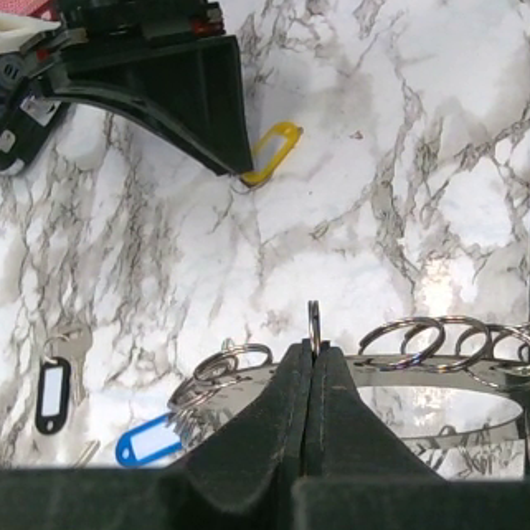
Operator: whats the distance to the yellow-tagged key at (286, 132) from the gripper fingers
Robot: 303 mm
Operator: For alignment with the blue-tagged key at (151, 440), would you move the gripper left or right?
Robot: left
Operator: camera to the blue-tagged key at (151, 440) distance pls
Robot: 365 mm
